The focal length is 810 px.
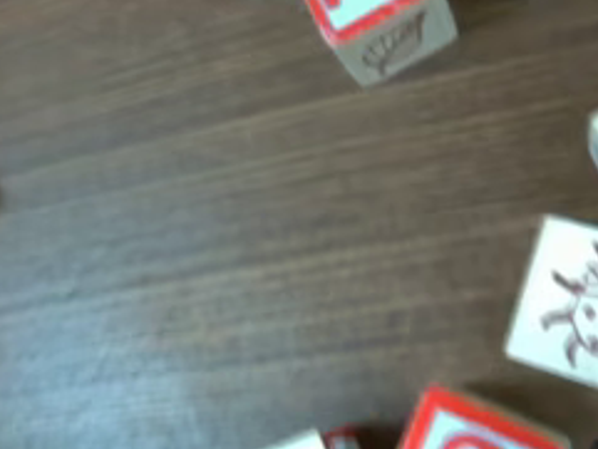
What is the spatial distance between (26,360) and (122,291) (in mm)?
39

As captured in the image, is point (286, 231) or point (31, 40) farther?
point (31, 40)

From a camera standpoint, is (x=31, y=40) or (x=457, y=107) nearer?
(x=457, y=107)

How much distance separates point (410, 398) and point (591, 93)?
88mm

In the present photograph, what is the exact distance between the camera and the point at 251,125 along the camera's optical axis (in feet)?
0.762

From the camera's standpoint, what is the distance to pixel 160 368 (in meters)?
0.227

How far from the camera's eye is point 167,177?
0.239 meters

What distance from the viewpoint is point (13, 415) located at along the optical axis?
0.240 metres

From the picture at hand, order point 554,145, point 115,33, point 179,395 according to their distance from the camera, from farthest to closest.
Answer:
point 115,33 → point 179,395 → point 554,145

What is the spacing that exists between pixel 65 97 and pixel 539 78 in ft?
0.480

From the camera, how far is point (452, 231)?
207mm

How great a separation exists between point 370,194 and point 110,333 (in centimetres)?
8.6

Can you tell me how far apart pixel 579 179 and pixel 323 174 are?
0.065 metres

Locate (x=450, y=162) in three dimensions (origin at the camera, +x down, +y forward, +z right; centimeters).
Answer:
(-1.6, 21.1, 3.9)

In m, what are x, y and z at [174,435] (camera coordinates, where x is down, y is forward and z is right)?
(0.057, 0.221, -0.034)

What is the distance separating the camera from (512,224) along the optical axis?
7.98 inches

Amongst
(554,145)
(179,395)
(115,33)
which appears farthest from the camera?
(115,33)

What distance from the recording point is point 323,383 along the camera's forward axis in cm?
21.1

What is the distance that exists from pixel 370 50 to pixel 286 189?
0.046m

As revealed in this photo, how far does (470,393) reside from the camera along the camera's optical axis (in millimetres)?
199

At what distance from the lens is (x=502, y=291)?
0.201 metres

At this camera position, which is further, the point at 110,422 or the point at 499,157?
the point at 110,422

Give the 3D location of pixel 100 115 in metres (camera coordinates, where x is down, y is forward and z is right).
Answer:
(-0.035, 0.251, -0.063)
